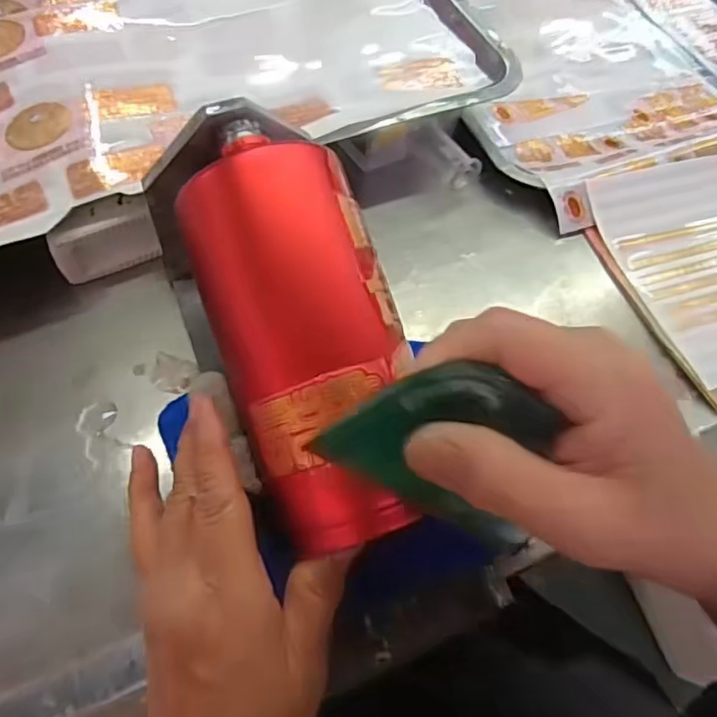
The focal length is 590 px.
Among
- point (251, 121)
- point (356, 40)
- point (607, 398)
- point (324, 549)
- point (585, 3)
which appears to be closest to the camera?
point (607, 398)

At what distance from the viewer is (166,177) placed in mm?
294

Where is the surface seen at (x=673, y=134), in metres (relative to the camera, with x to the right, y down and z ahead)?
(0.246, -0.180, 0.457)

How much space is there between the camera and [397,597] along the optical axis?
304 mm

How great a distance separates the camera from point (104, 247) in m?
0.356

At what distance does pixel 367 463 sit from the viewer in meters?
0.202

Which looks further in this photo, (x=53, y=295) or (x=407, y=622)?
(x=53, y=295)

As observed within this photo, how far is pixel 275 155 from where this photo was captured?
257mm

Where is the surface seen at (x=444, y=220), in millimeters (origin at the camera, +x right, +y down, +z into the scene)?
(62, -104, 426)

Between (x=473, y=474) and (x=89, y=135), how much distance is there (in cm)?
31.2

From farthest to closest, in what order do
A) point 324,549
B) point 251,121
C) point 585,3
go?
point 585,3, point 251,121, point 324,549

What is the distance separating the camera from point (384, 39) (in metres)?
0.423

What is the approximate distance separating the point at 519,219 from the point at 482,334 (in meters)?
0.266

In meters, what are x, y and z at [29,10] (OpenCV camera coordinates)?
(-0.244, -0.258, 0.387)

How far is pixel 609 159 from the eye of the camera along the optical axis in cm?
43.1

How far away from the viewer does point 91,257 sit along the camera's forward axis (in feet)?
1.170

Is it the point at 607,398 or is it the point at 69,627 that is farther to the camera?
the point at 69,627

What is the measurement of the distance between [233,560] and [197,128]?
0.197 m

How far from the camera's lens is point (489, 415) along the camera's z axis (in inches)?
7.65

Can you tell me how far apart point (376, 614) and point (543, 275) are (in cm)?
23.6

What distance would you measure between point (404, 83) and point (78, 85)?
0.227 m

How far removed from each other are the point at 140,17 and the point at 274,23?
10.3cm

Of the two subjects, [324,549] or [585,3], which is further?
[585,3]
